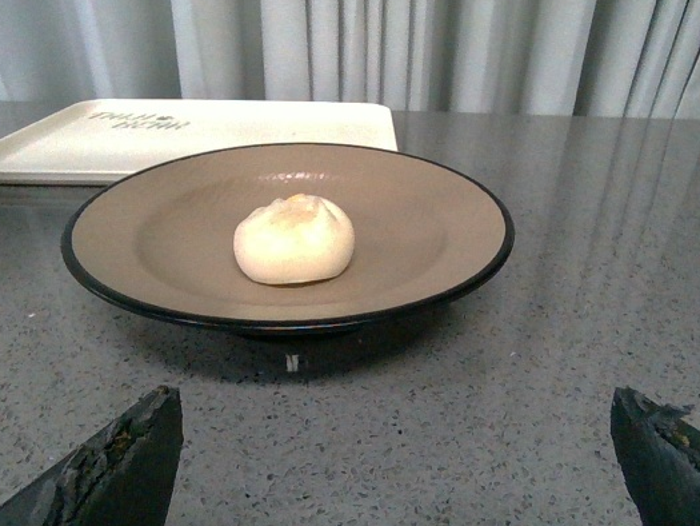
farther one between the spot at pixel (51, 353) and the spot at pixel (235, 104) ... spot at pixel (235, 104)
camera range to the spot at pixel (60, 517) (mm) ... 65
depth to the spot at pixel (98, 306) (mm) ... 282
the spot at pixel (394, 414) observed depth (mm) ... 215
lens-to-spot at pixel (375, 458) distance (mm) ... 194
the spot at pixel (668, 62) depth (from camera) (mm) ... 628
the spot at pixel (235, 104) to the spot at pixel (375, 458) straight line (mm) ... 573
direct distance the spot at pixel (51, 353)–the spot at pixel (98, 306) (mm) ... 41
